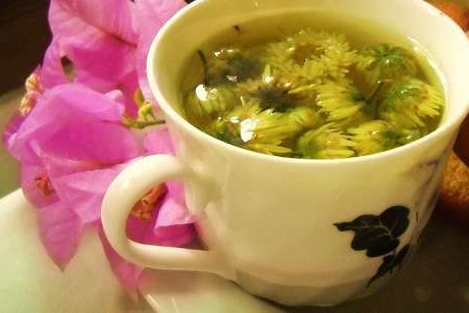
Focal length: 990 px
How far is the teacup rim at x=309, y=161 from me, looking through this camera (millimetres)? A rough figure will do. Leave out the unit.
231
The teacup handle at x=125, y=203 is it farther from camera than the spot at pixel x=384, y=5?
nope
how much further is the pink bougainvillea flower at x=66, y=155 than the white teacup at x=295, y=196 from the cam
(in millimetres) A rough figure will do. Leave out the unit.
49
Camera-to-spot at pixel x=61, y=225 range (millimetres)? A rough figure will do. Leave out the unit.
288
Please estimate how far the teacup rim at x=309, y=161 lies from the white teacup at x=295, y=196. (in millimetres) A rough figure will do. Leave out the unit.
12
Does the spot at pixel x=85, y=185 fall at a range of less than 600 millimetres from the camera?
yep
What's the camera's distance to the spot at pixel x=244, y=69 (millimetres)? A rough figure will do. Leave out the unit.
295
